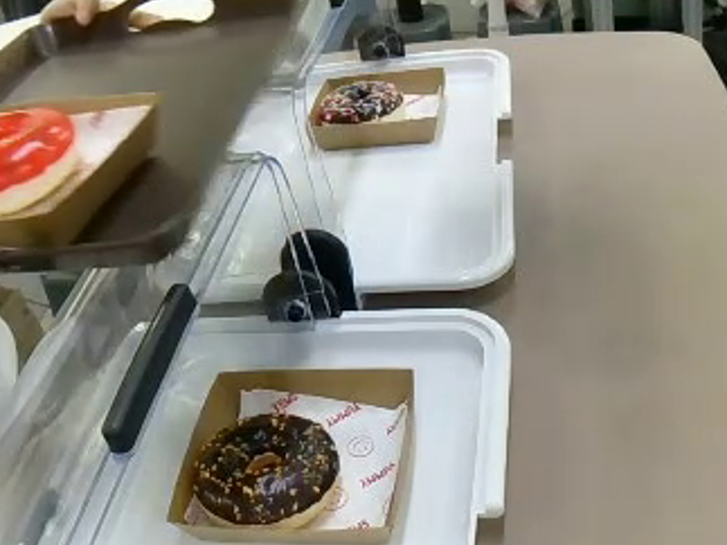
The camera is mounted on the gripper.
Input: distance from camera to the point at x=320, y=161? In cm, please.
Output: 83.3 cm
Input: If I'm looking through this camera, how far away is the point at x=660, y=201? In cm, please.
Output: 71.1 cm
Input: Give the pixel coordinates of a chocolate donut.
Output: x=264, y=469
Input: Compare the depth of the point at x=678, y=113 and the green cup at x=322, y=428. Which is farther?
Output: I can't tell, because I don't see any green cup.
